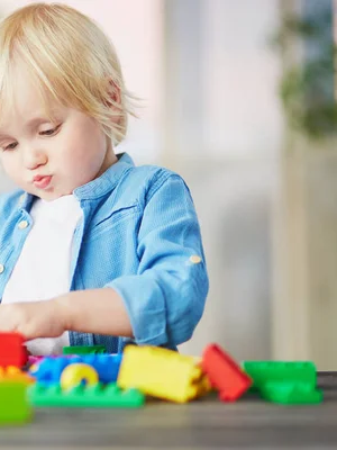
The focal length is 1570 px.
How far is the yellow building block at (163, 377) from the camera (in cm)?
109.4
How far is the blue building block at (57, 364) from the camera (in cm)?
113.5
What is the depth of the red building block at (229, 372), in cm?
110.0
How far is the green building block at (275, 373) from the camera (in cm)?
113.8
